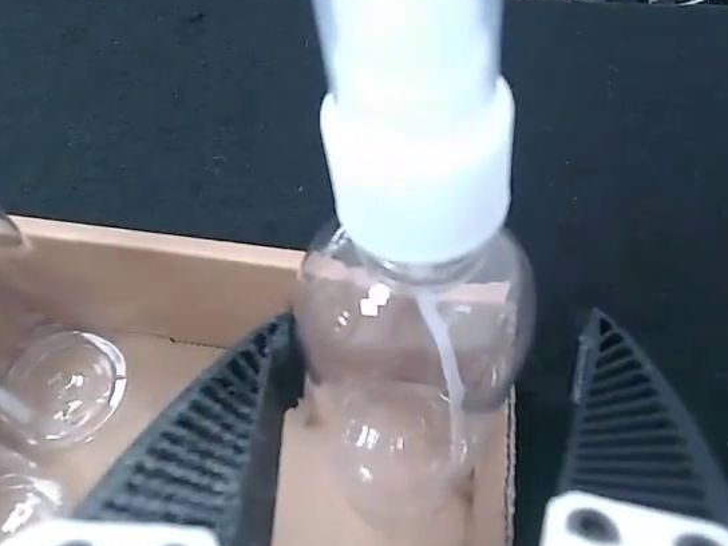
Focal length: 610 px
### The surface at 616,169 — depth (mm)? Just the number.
226

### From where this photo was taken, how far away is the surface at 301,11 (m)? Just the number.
0.300

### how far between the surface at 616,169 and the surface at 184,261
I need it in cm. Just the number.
16.4

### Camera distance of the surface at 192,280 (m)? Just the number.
0.151

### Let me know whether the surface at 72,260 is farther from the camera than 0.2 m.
No.

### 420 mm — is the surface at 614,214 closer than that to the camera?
Yes.

